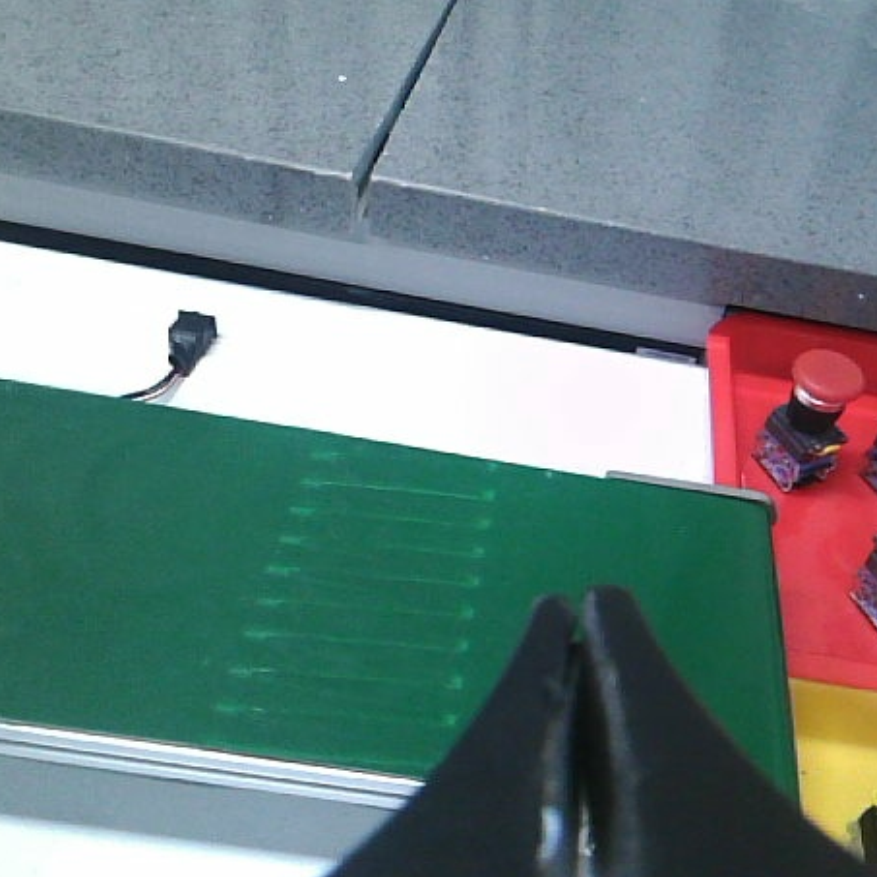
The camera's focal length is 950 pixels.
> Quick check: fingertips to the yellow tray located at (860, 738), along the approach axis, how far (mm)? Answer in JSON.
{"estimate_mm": 249}
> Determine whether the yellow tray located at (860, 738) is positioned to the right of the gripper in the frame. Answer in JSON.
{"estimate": true}
